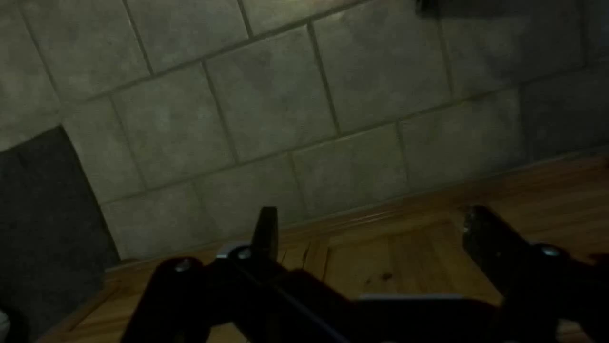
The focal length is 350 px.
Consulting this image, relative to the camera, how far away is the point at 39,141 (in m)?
1.09

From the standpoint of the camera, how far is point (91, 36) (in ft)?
3.25

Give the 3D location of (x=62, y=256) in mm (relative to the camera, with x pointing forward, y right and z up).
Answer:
(1172, -819, -278)

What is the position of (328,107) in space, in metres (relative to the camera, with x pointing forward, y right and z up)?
(0.946, 0.059, 0.179)

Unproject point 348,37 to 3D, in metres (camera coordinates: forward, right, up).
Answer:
(0.897, 0.107, 0.350)

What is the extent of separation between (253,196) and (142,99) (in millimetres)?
426

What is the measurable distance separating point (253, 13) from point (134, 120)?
466 millimetres

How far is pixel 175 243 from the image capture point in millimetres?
1111

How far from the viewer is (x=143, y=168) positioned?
106.3 centimetres

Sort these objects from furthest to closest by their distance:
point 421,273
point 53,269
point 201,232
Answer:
point 53,269
point 201,232
point 421,273

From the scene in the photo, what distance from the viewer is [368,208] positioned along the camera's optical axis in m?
0.95

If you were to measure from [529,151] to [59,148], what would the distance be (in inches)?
53.25

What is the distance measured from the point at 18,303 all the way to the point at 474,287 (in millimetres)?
1497

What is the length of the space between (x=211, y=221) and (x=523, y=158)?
35.22 inches

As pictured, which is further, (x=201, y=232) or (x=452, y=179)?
(x=201, y=232)

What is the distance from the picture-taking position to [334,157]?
3.201 ft

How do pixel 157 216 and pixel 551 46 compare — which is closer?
pixel 551 46

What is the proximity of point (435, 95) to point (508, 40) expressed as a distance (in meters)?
0.21

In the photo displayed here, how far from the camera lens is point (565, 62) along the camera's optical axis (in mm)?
846

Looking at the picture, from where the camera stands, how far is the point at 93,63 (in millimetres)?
1007

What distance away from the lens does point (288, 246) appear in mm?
886

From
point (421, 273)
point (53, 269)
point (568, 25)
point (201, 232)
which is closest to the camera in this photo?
point (421, 273)
